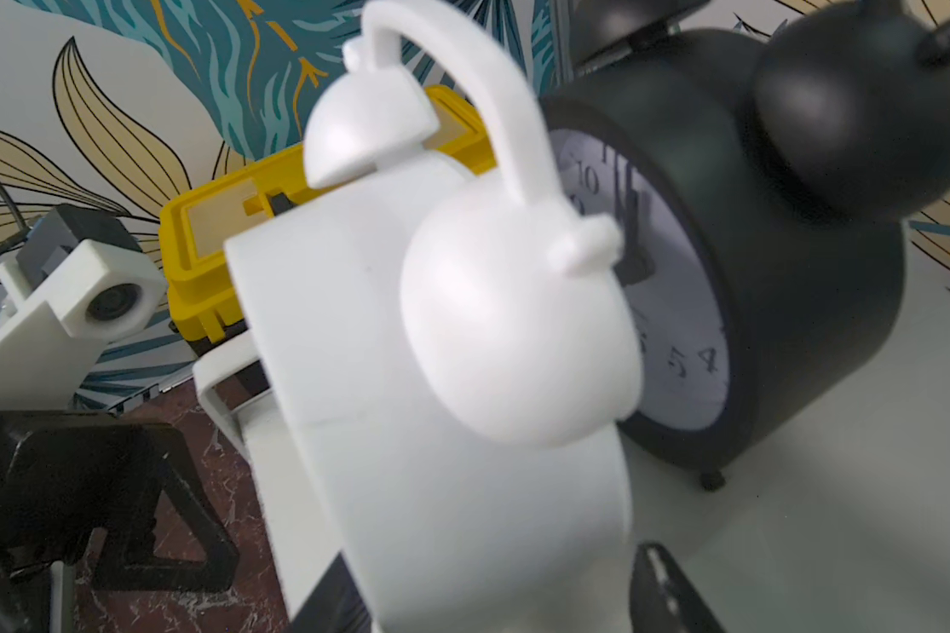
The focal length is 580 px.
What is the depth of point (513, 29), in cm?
75.0
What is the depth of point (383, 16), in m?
0.089
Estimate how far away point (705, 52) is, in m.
0.114
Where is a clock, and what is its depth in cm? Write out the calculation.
Location: (758, 158)
Edges: (556, 89), (904, 248)
Size in the image = √((904 - 556)² + (248 - 89)²) = 383 px
True size ≈ 7.1 cm
Depth = focal length × true size / size in the image = 580 × 7.1 / 383 = 10.8 cm
